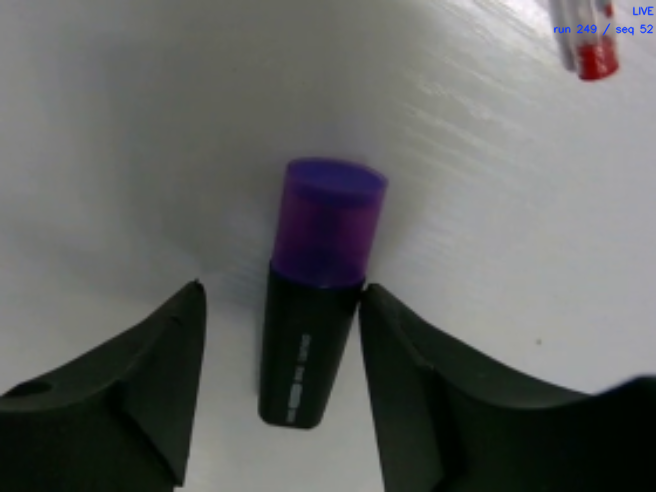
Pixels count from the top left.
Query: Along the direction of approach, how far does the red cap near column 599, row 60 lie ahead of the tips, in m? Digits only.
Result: 0.016
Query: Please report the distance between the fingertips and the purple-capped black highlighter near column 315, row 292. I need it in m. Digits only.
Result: 0.015
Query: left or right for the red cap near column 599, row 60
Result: right
